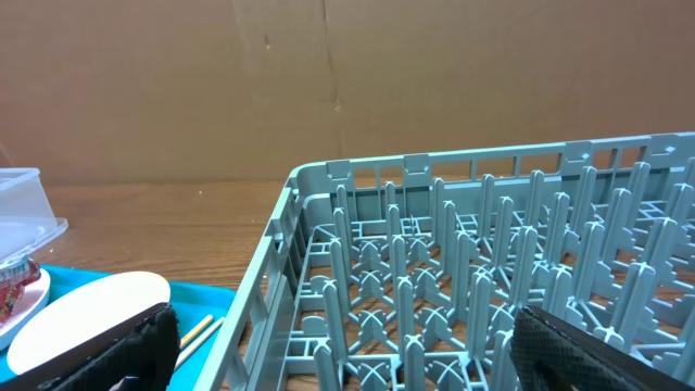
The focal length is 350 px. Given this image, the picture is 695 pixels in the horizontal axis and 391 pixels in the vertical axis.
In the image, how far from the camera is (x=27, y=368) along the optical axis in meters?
0.26

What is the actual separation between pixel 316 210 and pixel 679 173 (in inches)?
16.81

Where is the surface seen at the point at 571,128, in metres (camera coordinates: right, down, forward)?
(0.350, -0.101, 0.538)

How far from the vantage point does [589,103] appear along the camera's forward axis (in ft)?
1.70

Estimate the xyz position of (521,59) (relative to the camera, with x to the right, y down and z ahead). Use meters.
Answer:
(0.259, -0.196, 0.510)

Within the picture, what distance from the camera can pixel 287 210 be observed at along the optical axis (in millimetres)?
350

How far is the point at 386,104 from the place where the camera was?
0.57 metres

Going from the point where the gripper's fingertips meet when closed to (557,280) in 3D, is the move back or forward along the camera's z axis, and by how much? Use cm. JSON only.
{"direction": "forward", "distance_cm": 13.7}

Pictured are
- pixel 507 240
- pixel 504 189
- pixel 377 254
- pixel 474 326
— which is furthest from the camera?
pixel 504 189

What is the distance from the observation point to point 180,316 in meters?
0.36

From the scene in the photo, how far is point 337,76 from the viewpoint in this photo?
0.57 meters

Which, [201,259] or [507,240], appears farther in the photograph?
[201,259]

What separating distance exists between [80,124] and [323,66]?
516 millimetres

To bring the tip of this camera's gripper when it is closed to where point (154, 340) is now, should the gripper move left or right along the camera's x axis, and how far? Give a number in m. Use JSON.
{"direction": "left", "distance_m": 0.045}

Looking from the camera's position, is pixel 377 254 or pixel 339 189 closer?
pixel 377 254

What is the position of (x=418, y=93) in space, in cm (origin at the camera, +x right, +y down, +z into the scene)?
(11.8, -15.8, 55.7)

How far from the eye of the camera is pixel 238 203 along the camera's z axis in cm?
59.9

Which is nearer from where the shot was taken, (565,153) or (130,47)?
(565,153)

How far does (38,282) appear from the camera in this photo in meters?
0.41

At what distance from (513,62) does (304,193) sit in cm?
36.2

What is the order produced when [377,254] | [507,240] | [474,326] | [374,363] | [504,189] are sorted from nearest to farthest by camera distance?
[474,326] < [374,363] < [507,240] < [377,254] < [504,189]

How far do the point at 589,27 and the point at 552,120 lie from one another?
0.13 metres

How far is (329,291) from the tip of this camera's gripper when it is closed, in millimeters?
157

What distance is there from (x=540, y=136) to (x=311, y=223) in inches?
15.26

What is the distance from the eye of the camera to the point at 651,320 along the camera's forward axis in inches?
10.56

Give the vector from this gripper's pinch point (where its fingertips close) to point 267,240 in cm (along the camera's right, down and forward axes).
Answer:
(-6.3, 0.4, 19.7)

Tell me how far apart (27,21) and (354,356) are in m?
0.79
